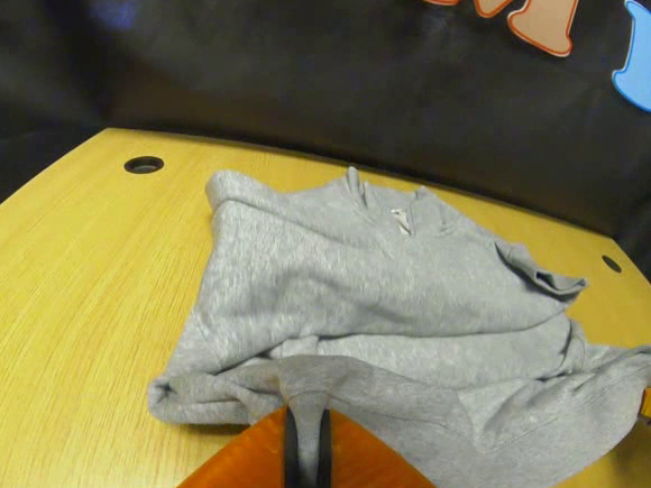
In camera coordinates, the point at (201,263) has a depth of 30cm.
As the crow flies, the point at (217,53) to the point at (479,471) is 57cm.
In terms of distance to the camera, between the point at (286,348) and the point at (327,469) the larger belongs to the point at (286,348).
